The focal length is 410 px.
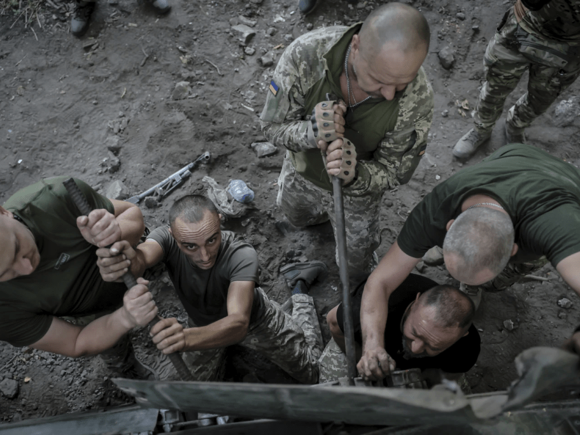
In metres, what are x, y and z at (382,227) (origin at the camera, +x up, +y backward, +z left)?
(-0.10, -3.93, -0.89)

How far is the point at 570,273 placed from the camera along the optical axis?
6.47ft

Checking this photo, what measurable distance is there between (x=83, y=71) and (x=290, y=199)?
3235 mm

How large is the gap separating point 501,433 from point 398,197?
2.81m

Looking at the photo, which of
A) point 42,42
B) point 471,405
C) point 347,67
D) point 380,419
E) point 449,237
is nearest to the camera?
point 471,405

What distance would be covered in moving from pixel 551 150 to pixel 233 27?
3794 millimetres

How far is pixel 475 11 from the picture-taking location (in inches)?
188

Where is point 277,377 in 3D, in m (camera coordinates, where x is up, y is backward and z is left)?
(-1.27, -3.24, 0.10)

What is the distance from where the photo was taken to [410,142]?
2613 millimetres

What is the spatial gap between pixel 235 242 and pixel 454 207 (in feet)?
4.29

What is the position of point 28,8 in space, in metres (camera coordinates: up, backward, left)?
(2.62, -5.05, 3.28)

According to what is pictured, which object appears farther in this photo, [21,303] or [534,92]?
[534,92]

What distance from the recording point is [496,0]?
189 inches

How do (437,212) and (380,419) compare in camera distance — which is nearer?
(380,419)

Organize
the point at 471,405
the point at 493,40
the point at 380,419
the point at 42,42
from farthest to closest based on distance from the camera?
1. the point at 42,42
2. the point at 493,40
3. the point at 380,419
4. the point at 471,405

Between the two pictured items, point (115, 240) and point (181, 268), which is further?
point (181, 268)

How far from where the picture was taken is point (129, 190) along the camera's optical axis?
4000mm

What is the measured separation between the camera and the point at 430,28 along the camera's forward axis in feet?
15.6

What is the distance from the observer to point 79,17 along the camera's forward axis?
4849 mm

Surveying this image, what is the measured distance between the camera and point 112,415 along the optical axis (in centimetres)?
170

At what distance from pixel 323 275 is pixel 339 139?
5.34ft

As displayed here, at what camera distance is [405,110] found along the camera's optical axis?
2.45m

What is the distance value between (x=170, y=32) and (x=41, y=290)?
12.6 ft
